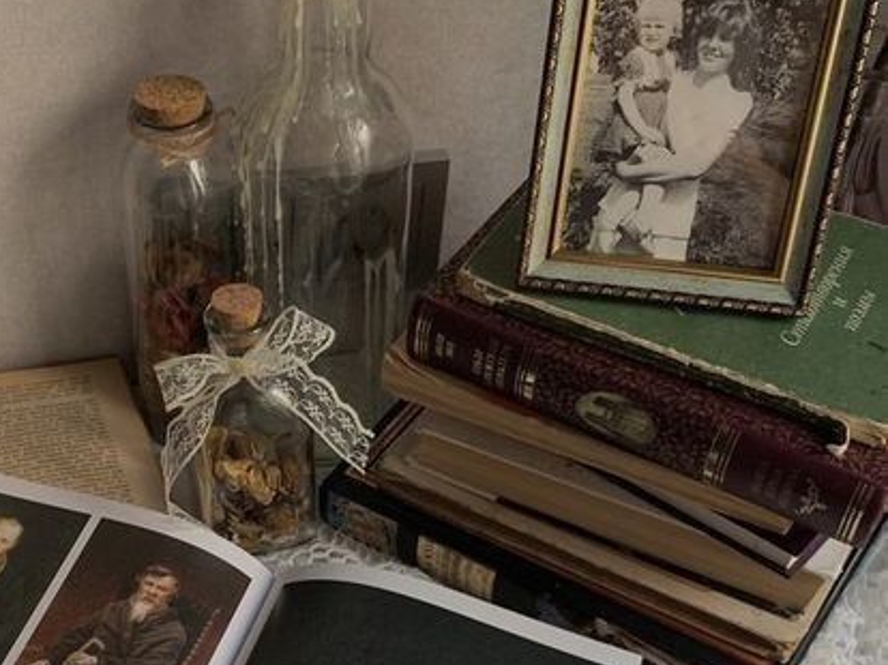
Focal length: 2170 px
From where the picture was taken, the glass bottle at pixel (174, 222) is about 44 inches away.
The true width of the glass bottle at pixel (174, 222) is 2 inches.
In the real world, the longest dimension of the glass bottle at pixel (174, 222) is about 7 inches.
